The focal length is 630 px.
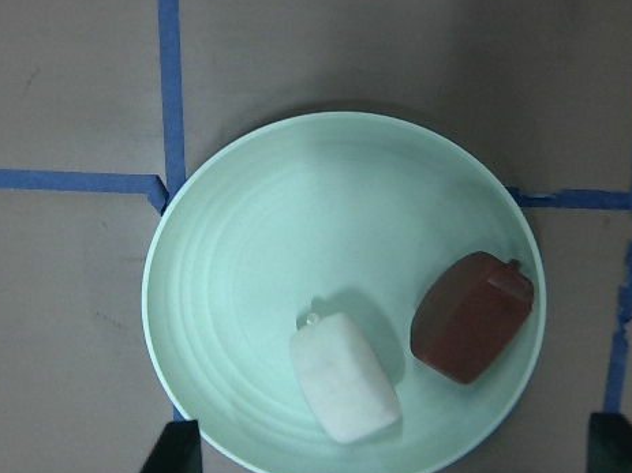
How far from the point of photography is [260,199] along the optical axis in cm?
32.1

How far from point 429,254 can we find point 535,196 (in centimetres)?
6.2

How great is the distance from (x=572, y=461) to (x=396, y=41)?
25.9cm

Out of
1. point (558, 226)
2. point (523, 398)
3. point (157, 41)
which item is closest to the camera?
point (157, 41)

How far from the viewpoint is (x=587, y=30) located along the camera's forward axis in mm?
300

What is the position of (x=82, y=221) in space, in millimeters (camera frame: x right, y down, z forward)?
(-121, -8, 334)

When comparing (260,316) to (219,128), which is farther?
(260,316)

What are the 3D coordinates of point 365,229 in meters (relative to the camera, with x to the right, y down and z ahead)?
(0.025, -0.004, 0.327)

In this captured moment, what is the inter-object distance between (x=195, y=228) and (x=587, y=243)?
204 mm

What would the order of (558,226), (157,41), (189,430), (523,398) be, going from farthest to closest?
(523,398)
(558,226)
(157,41)
(189,430)

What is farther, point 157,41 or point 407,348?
point 407,348

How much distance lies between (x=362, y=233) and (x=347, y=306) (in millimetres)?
41

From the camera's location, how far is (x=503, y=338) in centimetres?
29.7

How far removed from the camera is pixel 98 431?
36.8 centimetres

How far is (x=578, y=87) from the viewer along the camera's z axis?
30.7cm

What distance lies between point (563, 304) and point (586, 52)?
0.133 meters

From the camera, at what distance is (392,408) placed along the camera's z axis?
32.1 cm

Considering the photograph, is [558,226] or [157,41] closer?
[157,41]

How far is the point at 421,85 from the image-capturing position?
1.014 ft

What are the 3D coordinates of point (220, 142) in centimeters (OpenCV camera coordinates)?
(-4.8, -4.8, 32.0)

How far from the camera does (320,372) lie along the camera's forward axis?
312mm

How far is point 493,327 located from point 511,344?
37 millimetres

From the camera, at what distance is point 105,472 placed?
1.233 feet
